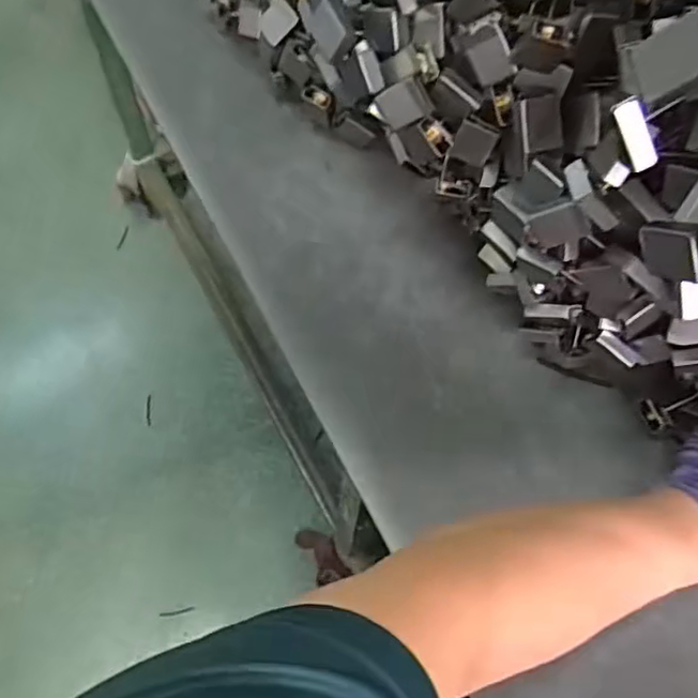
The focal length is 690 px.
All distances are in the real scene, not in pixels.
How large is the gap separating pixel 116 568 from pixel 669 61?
3.753 feet

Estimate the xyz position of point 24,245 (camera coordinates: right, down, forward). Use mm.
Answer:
(-680, -216, 1446)

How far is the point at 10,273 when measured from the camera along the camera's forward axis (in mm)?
1430

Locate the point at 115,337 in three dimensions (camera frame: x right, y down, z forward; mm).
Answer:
(-473, -23, 1397)

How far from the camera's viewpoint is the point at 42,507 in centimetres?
119.0

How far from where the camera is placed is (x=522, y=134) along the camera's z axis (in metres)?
0.420

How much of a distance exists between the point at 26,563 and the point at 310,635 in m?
1.096

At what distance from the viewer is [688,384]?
513 mm

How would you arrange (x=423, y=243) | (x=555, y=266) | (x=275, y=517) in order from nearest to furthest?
1. (x=555, y=266)
2. (x=423, y=243)
3. (x=275, y=517)

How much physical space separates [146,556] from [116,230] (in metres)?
0.689

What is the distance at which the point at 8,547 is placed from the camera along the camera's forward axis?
1170 mm

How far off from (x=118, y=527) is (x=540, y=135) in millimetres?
1031

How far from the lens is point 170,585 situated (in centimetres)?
117.5

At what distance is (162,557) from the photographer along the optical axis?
1.190 m

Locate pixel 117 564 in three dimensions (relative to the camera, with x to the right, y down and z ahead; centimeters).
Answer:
(-39.5, 36.7, 117.7)

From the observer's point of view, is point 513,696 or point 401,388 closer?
point 513,696

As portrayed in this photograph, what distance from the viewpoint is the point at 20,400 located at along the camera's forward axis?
130.5 cm

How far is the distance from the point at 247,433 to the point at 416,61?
92.0cm

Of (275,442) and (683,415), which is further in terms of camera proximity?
(275,442)

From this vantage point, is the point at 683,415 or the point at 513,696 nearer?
the point at 513,696

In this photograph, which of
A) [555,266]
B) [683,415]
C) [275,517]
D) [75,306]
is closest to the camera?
[555,266]

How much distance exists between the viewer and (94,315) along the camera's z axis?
1.421 m

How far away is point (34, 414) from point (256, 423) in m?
0.417
